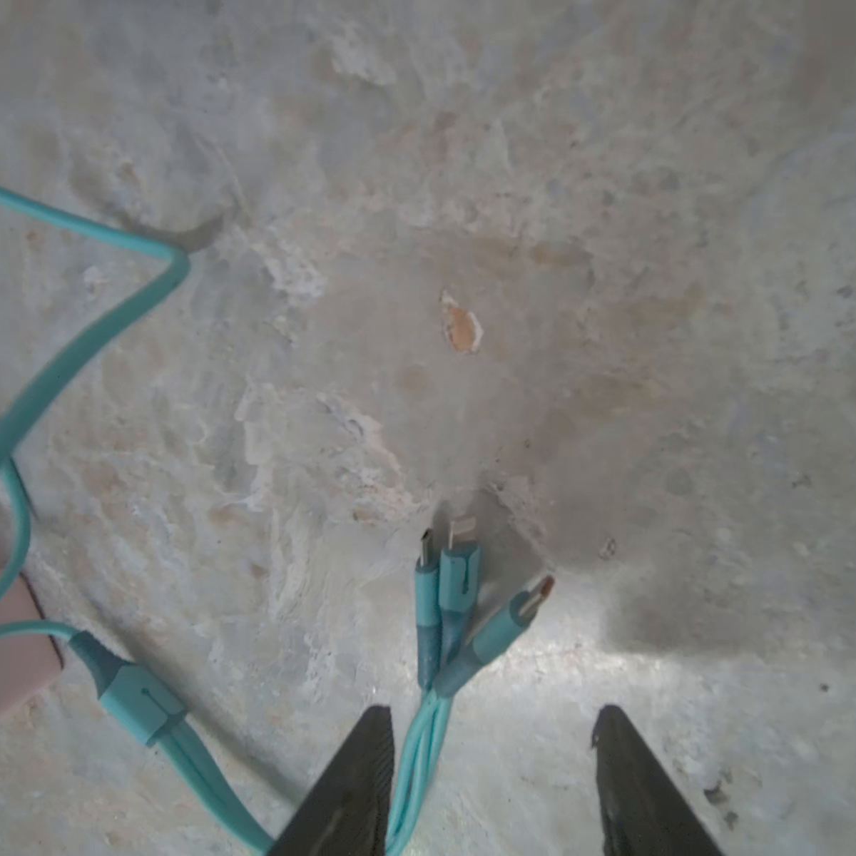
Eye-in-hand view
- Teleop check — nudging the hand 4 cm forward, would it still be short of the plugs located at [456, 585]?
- No
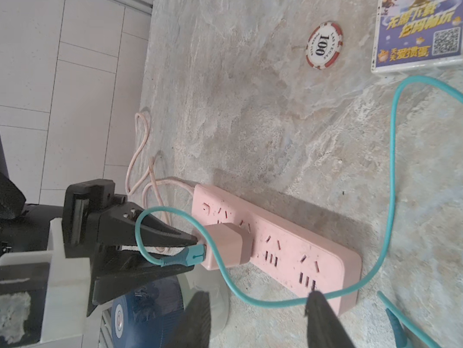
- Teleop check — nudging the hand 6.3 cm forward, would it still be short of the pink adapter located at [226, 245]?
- Yes
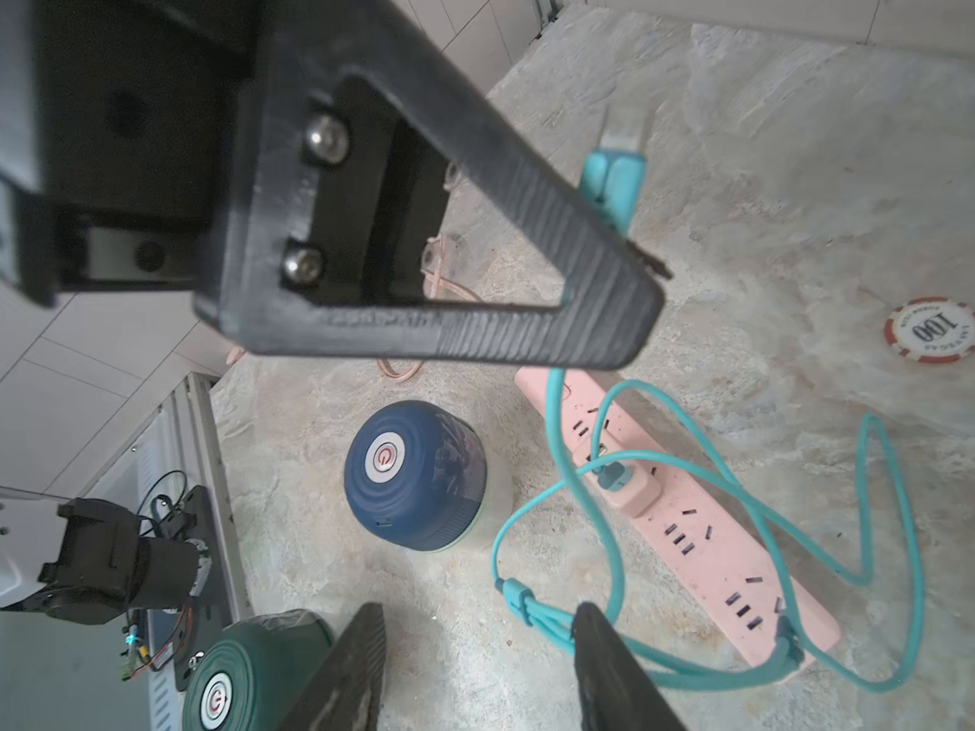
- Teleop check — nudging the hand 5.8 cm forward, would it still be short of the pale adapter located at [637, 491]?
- Yes
